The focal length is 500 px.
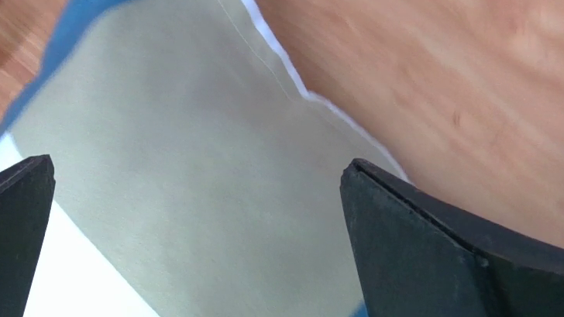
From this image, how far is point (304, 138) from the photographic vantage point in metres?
0.28

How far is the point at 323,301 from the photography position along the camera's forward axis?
233mm

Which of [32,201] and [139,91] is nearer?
[32,201]

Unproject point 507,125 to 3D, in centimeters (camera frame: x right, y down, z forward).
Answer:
(15.6, -2.4, 38.2)

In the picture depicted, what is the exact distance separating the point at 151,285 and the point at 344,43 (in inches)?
9.35

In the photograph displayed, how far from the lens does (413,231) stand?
105 millimetres

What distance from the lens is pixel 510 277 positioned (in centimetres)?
7.5

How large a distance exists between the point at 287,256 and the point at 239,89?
0.10 meters

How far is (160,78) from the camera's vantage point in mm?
257

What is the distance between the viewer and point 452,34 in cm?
38.2

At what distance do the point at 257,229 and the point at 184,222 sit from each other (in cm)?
3.4

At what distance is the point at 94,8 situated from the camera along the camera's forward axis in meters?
0.27

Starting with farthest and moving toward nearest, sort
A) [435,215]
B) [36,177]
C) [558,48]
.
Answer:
1. [558,48]
2. [36,177]
3. [435,215]

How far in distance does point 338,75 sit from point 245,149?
0.514 feet

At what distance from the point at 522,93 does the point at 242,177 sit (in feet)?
0.79

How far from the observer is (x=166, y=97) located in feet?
0.83

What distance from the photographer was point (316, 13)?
382 mm

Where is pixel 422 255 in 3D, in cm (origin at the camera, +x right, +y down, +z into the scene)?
(2.6, 1.8, 10.2)

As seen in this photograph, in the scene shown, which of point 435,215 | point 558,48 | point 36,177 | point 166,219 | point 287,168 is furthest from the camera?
point 558,48

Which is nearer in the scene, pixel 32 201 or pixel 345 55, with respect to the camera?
pixel 32 201

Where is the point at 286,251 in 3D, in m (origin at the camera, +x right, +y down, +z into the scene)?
(0.001, 0.042, 0.236)

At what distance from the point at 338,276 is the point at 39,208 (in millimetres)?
146

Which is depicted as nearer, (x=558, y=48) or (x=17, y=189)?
(x=17, y=189)
